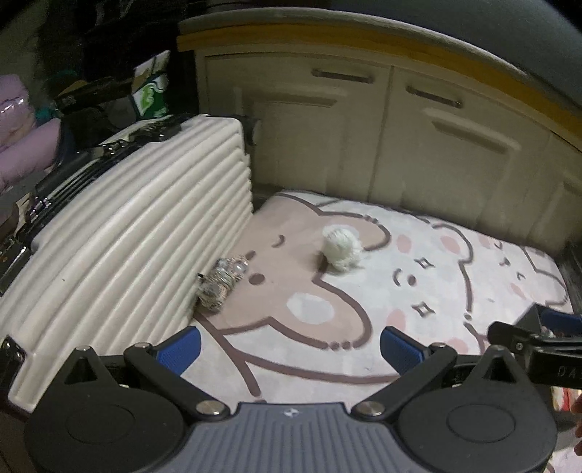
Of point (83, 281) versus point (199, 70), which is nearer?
point (83, 281)

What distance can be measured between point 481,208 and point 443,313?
0.291 m

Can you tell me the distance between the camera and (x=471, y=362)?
3.15 inches

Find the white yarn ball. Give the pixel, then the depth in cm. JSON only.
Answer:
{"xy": [342, 247], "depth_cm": 38.0}

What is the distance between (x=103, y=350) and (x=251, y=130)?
387 millimetres

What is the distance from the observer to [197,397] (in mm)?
64

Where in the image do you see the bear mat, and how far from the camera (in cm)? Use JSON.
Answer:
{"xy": [418, 298], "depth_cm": 36.8}

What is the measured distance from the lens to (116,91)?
35.0 cm

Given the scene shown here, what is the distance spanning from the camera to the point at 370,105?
0.406 meters

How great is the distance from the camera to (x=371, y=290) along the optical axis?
0.379 meters

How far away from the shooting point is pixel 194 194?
12.14 inches

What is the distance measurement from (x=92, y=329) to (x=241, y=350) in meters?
0.180

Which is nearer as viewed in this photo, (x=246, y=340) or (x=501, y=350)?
(x=501, y=350)

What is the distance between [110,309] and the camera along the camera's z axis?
0.208m

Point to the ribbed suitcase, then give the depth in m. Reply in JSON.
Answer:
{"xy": [120, 255], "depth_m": 0.213}

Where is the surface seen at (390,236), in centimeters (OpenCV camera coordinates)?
(17.7, -5.2, 46.1)

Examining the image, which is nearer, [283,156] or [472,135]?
[472,135]

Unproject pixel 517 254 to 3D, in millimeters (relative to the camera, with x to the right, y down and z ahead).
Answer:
(497, -24, 443)

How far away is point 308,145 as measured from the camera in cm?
49.4

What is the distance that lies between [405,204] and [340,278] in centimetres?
25.7
